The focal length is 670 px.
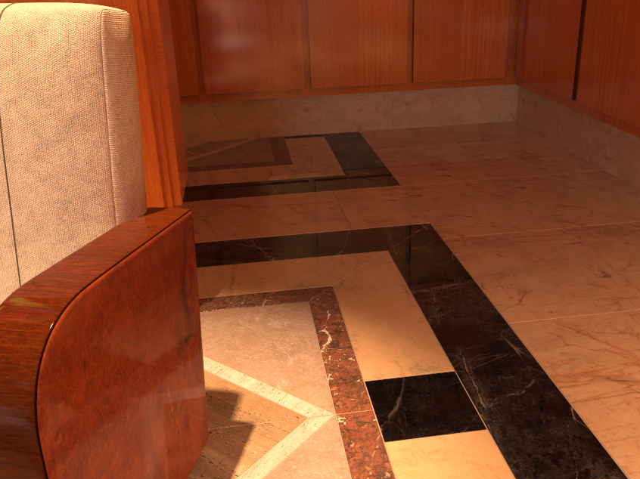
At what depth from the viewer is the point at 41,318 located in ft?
3.00

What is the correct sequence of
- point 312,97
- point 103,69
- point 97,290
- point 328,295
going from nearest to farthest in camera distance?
point 97,290, point 103,69, point 328,295, point 312,97

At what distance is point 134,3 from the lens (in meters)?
1.69

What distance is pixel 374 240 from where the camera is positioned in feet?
8.51

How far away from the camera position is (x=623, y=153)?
10.2 ft

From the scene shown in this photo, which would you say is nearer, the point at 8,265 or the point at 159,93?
the point at 8,265

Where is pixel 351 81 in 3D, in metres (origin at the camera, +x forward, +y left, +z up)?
(4.02, -0.19, 0.96)

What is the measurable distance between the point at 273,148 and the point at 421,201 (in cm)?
122

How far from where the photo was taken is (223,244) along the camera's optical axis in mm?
2616

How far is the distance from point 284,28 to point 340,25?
328 millimetres

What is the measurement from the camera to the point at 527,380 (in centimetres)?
172

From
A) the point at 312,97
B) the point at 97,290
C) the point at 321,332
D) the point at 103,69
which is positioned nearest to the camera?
the point at 97,290

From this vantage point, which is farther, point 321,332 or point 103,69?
point 321,332

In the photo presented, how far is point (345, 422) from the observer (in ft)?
5.24

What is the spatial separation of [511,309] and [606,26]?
1.74 meters

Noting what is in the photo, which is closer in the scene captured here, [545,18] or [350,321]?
[350,321]

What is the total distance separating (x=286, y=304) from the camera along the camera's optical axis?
7.05 feet

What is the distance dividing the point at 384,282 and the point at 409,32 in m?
2.24

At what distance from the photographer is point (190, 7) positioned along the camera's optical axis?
377 cm

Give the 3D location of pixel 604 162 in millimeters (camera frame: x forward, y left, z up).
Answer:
(3291, -1413, 381)

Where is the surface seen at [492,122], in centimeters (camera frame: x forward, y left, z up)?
(429, -112, 76)

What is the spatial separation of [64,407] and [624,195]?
8.80 ft

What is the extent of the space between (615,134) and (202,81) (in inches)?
89.8
